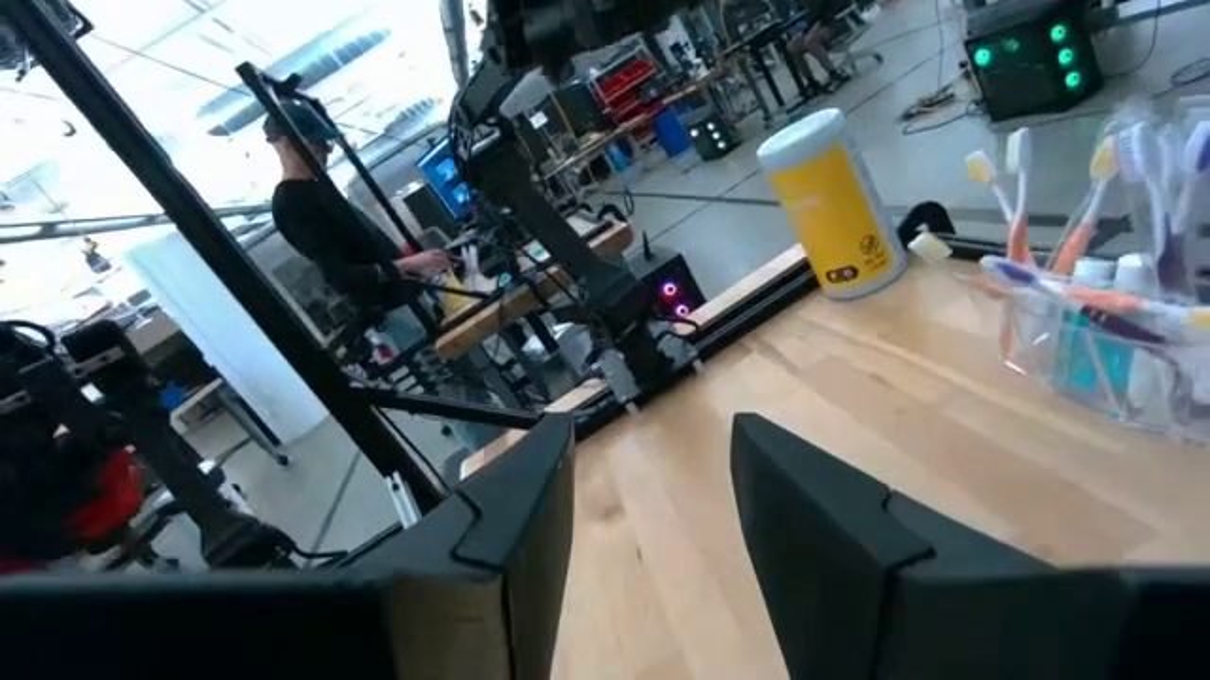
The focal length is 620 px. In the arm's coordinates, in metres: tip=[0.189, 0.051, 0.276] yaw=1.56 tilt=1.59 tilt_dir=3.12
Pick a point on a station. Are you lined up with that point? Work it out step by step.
Station: pixel (1106, 331)
Spot straight below the gripper: below the image
Offset right in the image ≈ 0.219 m
Offset up in the image ≈ 0.258 m
Image right, in the arm's axes = (cos(yaw), sin(yaw)) = (cos(1.56), sin(1.56)) = (0.011, 1.000)
Image up, in the arm's axes = (-sin(yaw), cos(yaw)) = (-1.000, 0.011)
Move = offset right · image right + offset up · image up = 0.219 · (0.011, 1.000) + 0.258 · (-1.000, 0.011) = (-0.256, 0.222) m
New position = tip + move = (0.189, 0.051) + (-0.256, 0.222) = (-0.067, 0.273) m
Distance to move = √((-0.256)² + 0.222²) = 0.339 m
Lined up (within 0.02 m)? 0.339 ≥ 0.02, so no
